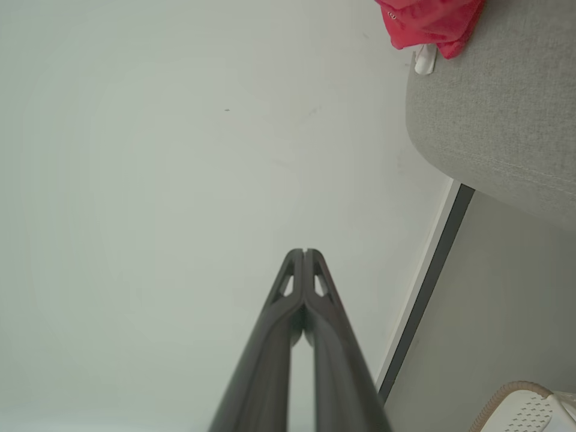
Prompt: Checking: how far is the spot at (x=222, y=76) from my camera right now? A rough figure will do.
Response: It's 60cm away.

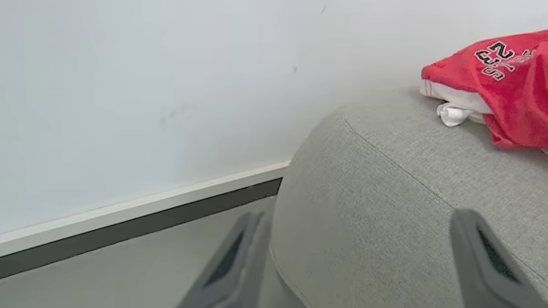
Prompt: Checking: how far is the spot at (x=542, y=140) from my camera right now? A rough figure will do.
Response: It's 40cm away.

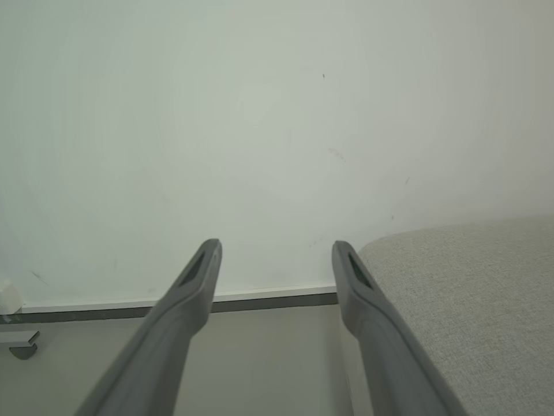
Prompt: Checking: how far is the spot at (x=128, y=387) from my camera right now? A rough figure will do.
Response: It's 5cm away.

